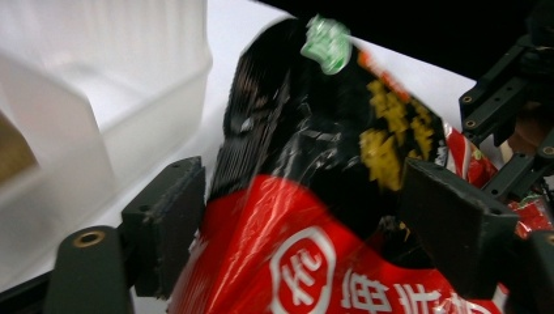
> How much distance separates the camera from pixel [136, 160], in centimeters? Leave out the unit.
14.8
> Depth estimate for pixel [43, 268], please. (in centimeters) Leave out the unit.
12.0
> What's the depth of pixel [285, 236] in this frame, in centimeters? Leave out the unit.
8.1
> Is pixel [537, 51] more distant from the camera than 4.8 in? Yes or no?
Yes
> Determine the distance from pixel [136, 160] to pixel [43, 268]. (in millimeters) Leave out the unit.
60
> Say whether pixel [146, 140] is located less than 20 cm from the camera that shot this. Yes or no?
Yes
